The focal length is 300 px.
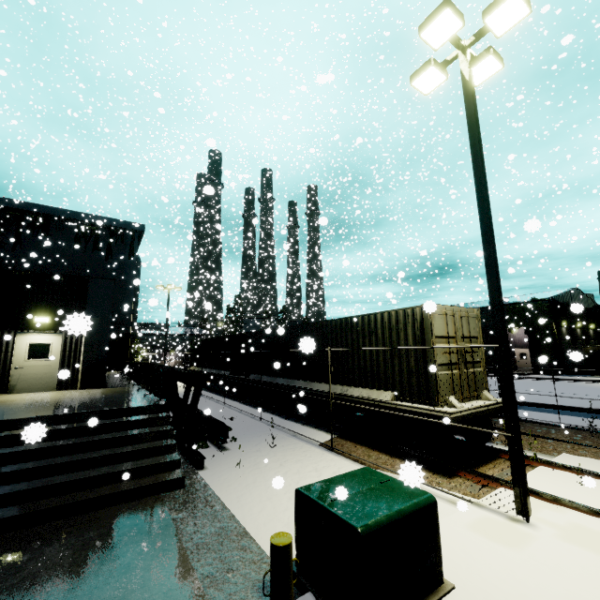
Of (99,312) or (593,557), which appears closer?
(593,557)

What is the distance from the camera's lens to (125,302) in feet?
93.2

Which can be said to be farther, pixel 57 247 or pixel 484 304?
pixel 484 304

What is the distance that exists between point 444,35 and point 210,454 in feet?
40.6

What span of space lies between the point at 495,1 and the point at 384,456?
1083 centimetres

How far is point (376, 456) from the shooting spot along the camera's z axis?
8.52 meters

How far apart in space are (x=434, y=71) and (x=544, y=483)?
9.86 metres

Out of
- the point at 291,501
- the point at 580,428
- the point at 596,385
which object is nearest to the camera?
the point at 291,501

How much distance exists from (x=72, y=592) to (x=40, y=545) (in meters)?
1.59

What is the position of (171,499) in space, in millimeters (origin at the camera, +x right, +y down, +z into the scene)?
(-2679, 4140, 6234)

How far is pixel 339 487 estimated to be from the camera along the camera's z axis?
9.80 ft

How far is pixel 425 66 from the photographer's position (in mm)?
7379

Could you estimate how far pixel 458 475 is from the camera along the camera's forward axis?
715 cm

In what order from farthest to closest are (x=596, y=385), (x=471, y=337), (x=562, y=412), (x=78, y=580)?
1. (x=596, y=385)
2. (x=562, y=412)
3. (x=471, y=337)
4. (x=78, y=580)

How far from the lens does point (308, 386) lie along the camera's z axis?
12.0 meters

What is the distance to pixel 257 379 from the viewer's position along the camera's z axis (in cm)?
1593

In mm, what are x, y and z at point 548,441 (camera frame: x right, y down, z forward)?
(7603, 4310, 9164)

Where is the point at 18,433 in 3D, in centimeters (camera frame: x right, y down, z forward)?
(-644, 305, 686)

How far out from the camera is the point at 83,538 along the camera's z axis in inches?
195

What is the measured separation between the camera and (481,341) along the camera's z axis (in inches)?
357

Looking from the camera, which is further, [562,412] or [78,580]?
[562,412]

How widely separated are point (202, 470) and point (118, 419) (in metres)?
2.68

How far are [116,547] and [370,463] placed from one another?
19.5 feet
